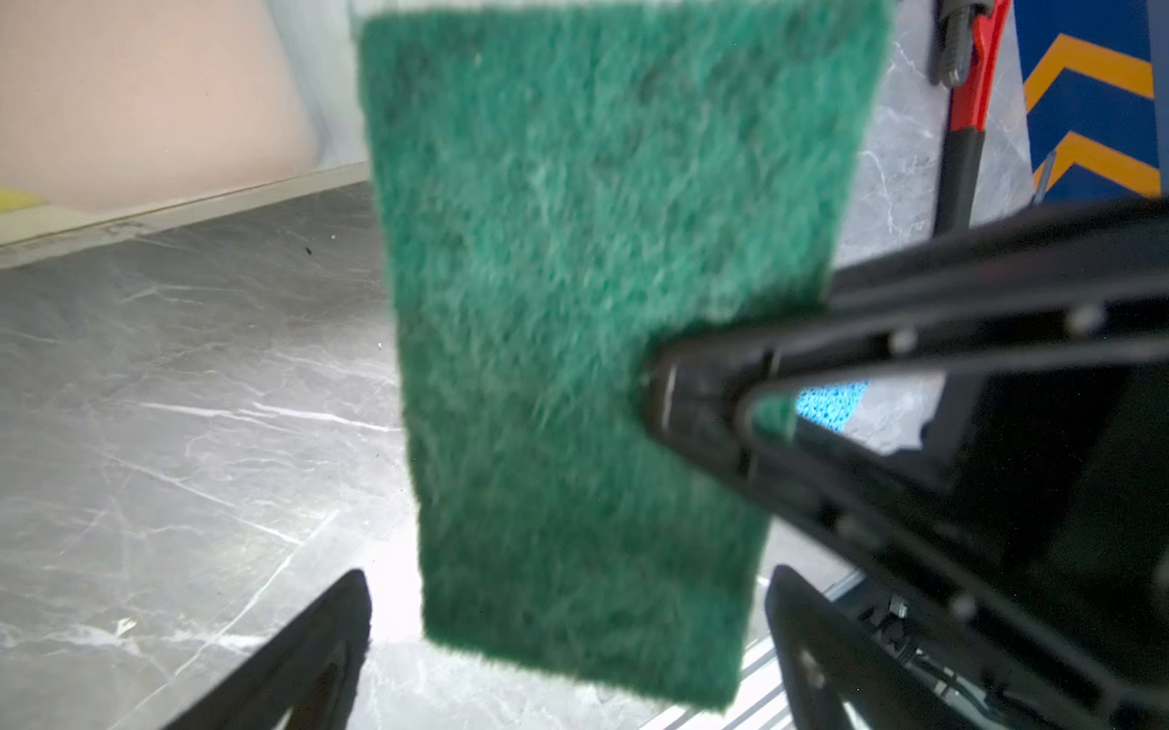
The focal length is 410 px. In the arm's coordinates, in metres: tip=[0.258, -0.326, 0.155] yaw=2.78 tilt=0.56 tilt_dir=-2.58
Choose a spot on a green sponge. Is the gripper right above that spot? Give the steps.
Green sponge: pixel (614, 156)
Where the gripper would land: (483, 451)
Gap right in the picture ≈ -0.004 m
Gap up in the picture ≈ 0.080 m
Picture right, in the arm's axes = (cos(yaw), sin(yaw)) = (cos(2.78), sin(2.78)) = (-0.935, 0.354)
Picture up, in the arm's axes = (-sin(yaw), cos(yaw)) = (-0.354, -0.935)
Move = gap right × picture right + gap up × picture up = -0.004 × (-0.935, 0.354) + 0.080 × (-0.354, -0.935) = (-0.025, -0.076) m
Goal = tip + move = (0.258, -0.326) + (-0.025, -0.076) = (0.233, -0.402) m
Distance to move = √((-0.025)² + (-0.076)²) = 0.080 m
Lined up (within 0.02 m)? 0.080 ≥ 0.02, so no
